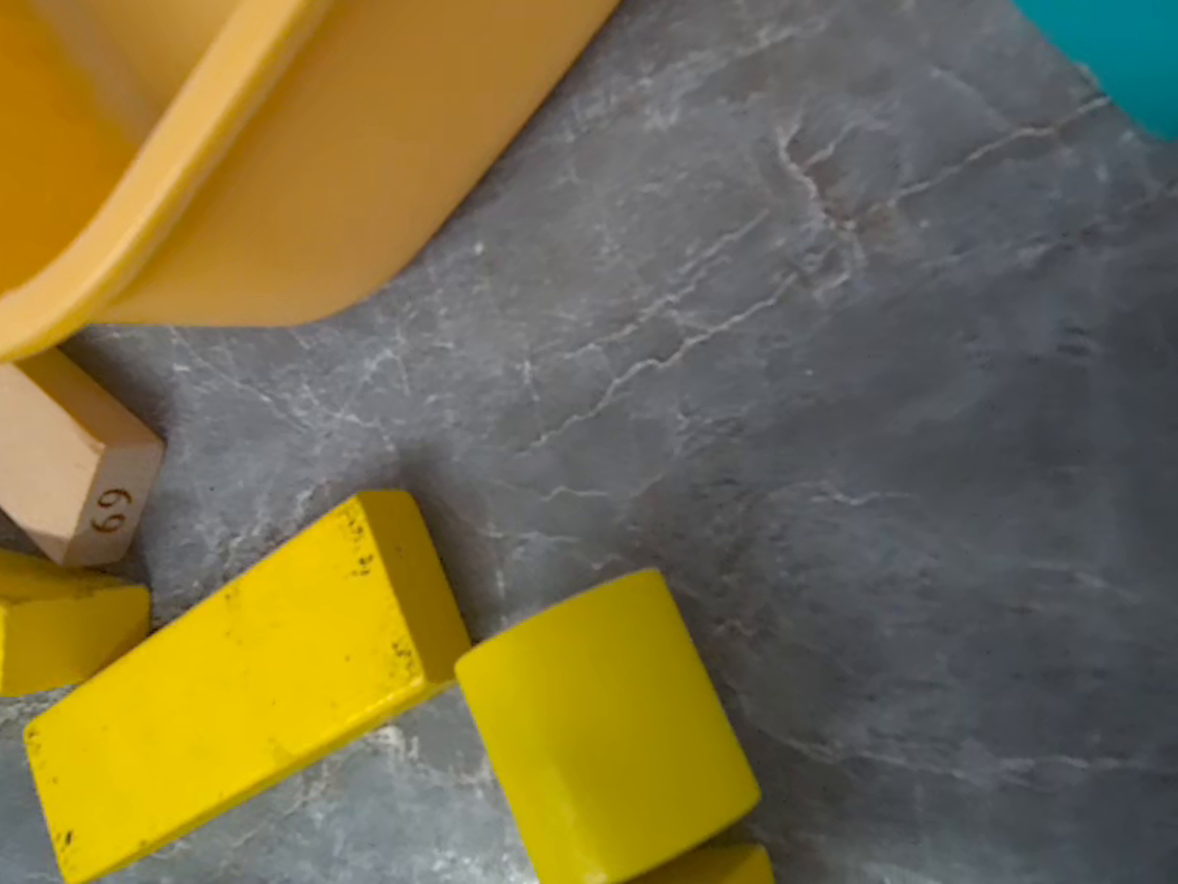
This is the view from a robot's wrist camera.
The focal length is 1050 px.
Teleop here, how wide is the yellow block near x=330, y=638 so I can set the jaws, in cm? 3.0
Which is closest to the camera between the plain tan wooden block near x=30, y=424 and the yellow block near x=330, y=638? yellow block
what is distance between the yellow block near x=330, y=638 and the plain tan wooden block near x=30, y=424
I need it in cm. 7.8
